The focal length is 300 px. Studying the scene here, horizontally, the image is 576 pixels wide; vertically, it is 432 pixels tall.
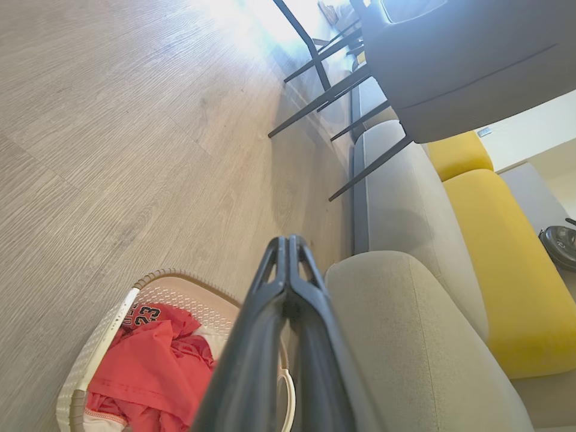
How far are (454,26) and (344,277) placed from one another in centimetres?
72.2

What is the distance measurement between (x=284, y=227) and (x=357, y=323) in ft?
1.29

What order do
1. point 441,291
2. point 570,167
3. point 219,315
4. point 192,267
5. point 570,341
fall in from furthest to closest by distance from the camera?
point 570,167
point 570,341
point 441,291
point 192,267
point 219,315

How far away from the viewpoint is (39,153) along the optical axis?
47.7cm

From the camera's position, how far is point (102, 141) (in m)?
0.57

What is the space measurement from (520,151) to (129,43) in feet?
8.44

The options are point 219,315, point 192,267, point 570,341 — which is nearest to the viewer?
point 219,315

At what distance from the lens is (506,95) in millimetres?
808

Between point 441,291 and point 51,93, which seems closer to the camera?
point 51,93

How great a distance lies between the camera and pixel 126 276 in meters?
0.51

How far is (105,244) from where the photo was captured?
1.646ft

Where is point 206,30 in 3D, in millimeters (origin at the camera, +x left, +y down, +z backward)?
(299, -676, -1039)

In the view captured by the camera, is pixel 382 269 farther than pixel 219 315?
Yes

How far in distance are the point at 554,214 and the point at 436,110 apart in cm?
151.5

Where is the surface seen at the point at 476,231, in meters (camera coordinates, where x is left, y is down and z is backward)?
(-1.041, 0.088, -1.585)

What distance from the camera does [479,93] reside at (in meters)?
0.82

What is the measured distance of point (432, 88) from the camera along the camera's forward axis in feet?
2.82

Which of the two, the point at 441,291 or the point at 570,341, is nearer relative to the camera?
the point at 441,291

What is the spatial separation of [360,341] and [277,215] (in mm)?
457

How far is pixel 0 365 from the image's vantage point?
34.5cm

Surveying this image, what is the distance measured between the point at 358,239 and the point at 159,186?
2.712ft

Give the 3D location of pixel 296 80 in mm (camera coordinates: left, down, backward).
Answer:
(-42, -718, -1519)

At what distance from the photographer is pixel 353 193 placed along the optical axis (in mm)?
1489
